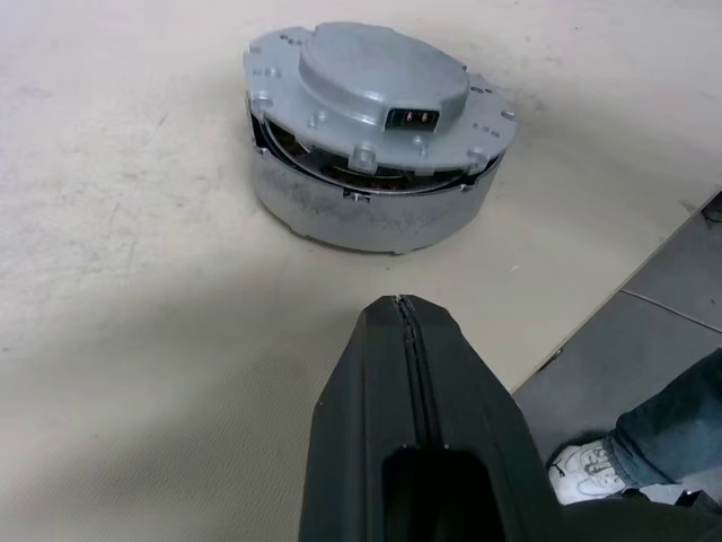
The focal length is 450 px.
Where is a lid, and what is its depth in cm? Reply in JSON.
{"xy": [379, 80], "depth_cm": 13.1}
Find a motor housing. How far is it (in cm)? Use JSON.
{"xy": [361, 216], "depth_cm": 13.9}
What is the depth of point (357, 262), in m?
0.155
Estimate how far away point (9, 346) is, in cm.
12.2
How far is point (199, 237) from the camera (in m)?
0.154
